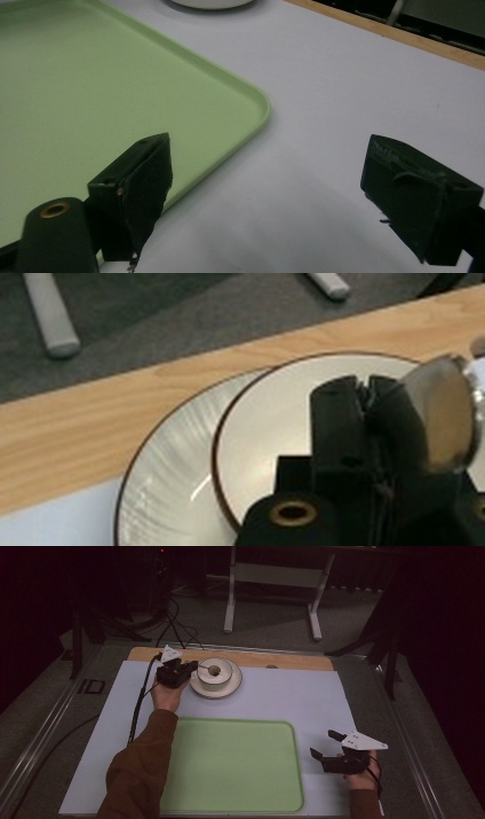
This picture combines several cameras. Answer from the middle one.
From the viewpoint of this photo, the surface at column 91, row 431 is 323 millimetres away.
The estimated depth of the white bowl at pixel column 279, row 433 from the camera is 219 millimetres.
The depth of the surface at column 164, row 276 is 1625 millimetres.
The scene depth at the surface at column 68, row 348 is 1341 millimetres.
A straight line from the white bowl at pixel column 279, row 433 to the surface at column 164, row 276 would be 1476 millimetres long.
